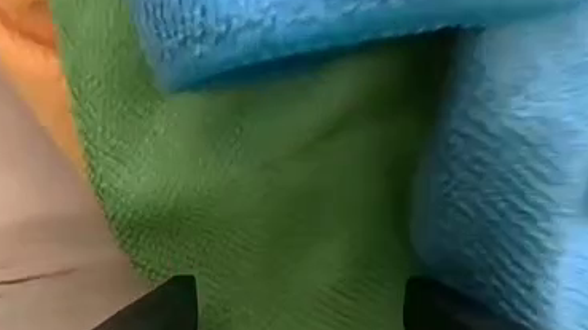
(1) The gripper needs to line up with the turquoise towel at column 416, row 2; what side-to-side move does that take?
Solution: 0.5 inches to the right
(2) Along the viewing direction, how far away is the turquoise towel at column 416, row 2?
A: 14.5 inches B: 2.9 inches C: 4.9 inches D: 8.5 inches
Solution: B
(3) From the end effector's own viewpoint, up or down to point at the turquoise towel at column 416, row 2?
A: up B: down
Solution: A
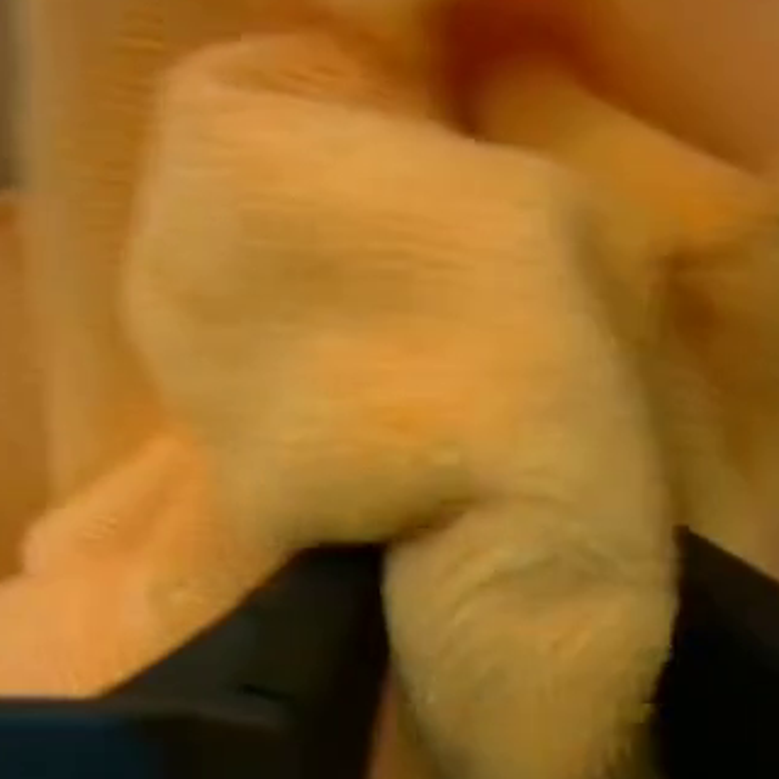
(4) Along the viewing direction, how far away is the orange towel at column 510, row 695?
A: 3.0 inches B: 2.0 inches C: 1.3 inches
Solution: A
